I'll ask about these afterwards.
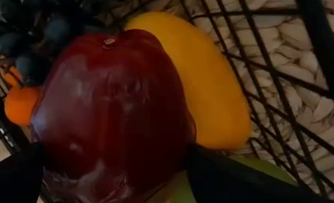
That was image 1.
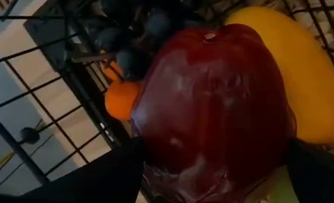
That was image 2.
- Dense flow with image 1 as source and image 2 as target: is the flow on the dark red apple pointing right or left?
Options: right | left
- right
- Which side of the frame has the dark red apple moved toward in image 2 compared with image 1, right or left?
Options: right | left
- right
